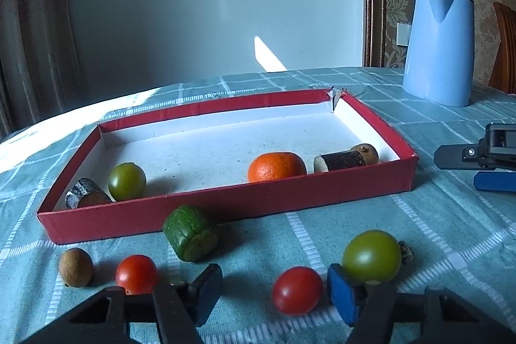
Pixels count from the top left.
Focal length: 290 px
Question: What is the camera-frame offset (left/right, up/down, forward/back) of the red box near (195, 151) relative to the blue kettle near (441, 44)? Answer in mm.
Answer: 381 mm left, 228 mm down, 106 mm back

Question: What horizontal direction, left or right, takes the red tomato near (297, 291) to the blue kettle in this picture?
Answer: right

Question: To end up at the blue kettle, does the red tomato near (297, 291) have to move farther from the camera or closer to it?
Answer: farther

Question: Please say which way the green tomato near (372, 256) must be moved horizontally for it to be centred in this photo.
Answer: left

